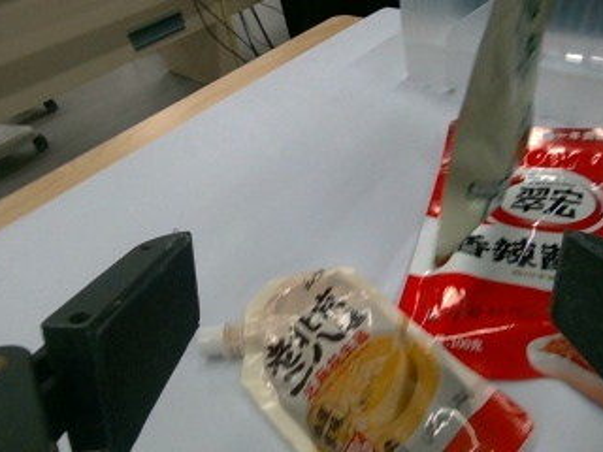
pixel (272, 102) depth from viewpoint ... 46.5 centimetres.
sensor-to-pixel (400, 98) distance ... 42.8 centimetres.
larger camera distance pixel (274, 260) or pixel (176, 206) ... Pixel (176, 206).
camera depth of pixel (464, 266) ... 25.0 centimetres.
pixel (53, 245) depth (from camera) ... 35.2 centimetres.
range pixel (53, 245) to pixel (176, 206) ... 10.3 centimetres.
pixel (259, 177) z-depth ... 37.1 centimetres.
